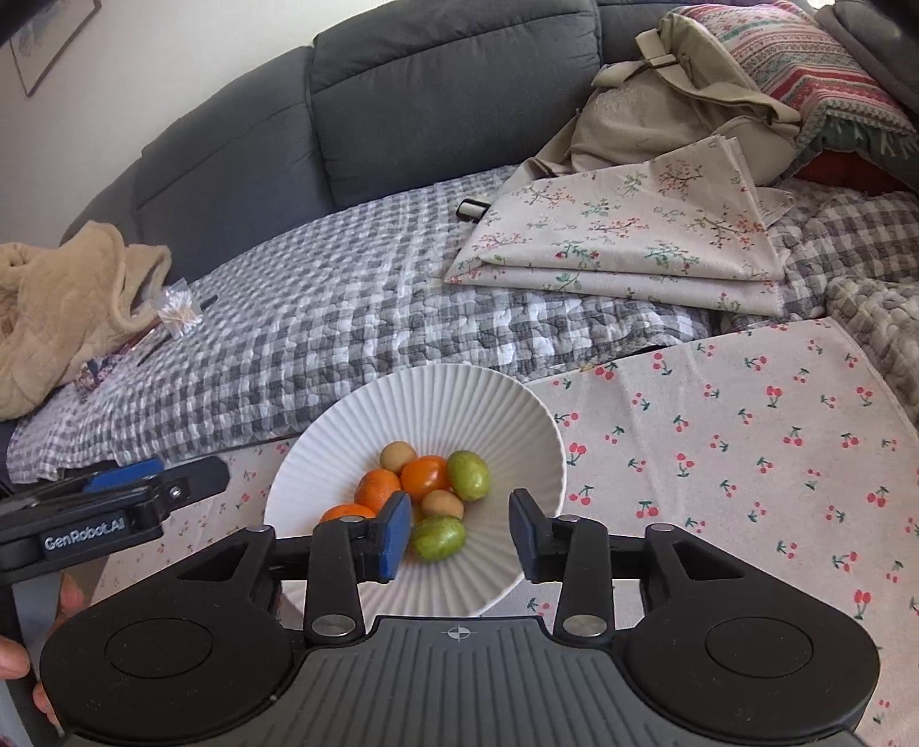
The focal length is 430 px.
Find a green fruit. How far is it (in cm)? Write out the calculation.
Position in the image: (439, 536)
Edge pixels: (439, 514), (439, 561)
Apparent span = 561 - 514 = 47 px
Physical span ~ 2.9 cm
Depth = focal length * physical span / apparent span = 430 * 2.9 / 47 = 26.5 cm
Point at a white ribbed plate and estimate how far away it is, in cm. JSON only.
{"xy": [459, 396], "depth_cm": 32.7}
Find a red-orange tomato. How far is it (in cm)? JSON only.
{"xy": [424, 475], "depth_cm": 28.6}
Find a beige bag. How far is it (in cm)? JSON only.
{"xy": [660, 97], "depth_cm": 42.5}
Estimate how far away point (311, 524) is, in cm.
29.0
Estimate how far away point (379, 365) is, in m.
0.381
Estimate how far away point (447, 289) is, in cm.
40.0
